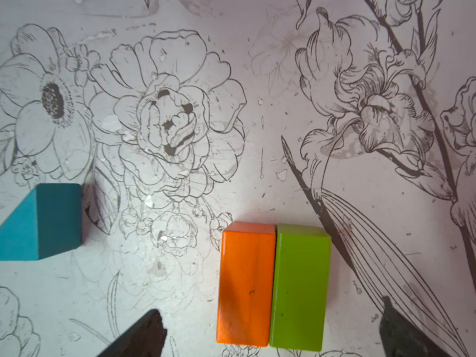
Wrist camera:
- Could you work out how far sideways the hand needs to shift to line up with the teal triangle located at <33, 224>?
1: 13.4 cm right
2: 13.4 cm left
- 2
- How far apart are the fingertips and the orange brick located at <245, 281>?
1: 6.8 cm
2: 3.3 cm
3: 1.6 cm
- 2
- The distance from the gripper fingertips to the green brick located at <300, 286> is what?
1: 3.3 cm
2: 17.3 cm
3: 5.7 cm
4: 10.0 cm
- 1
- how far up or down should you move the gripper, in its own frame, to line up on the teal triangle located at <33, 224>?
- 1.8 cm up
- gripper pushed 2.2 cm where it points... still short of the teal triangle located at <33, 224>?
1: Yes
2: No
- 1
